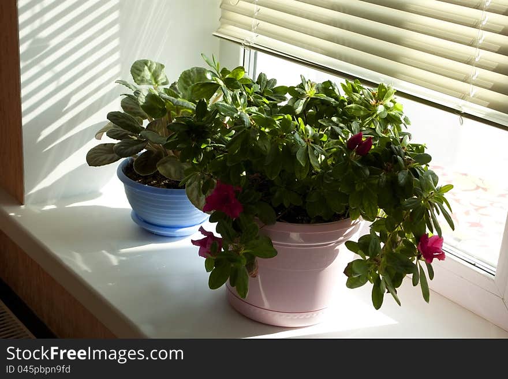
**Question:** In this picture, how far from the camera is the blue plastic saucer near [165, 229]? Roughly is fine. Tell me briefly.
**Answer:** That's 1.7 metres.

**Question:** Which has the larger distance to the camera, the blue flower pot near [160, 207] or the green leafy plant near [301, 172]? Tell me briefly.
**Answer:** The blue flower pot sits farther back.

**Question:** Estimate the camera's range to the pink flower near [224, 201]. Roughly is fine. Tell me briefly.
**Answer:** 1.3 metres.

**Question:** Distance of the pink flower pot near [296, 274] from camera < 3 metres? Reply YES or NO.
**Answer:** YES

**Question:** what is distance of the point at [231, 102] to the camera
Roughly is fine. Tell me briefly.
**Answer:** It's 1.4 metres away.

